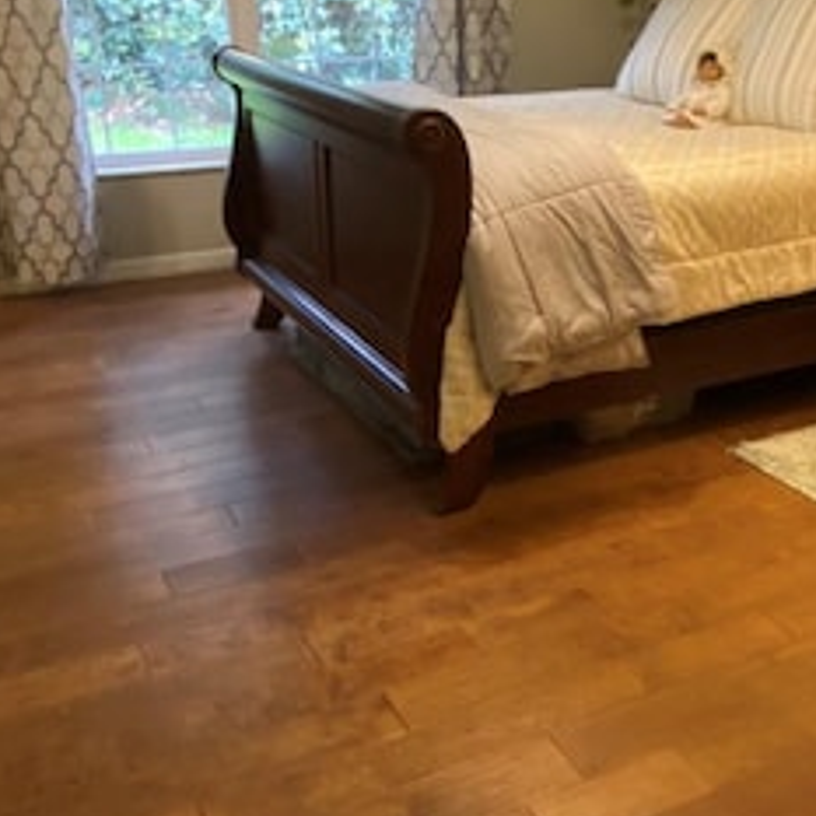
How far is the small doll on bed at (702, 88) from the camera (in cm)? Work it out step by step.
Endpoints: (718, 52), (678, 126)
Physical size ≈ 27.5 cm
Apparent size = √((718 − 678)² + (126 − 52)²) = 84 px
Focal length ≈ 1080 px
Depth = focal length × physical size ÷ apparent size = 1080 × 27.5 ÷ 84 = 353.6 cm
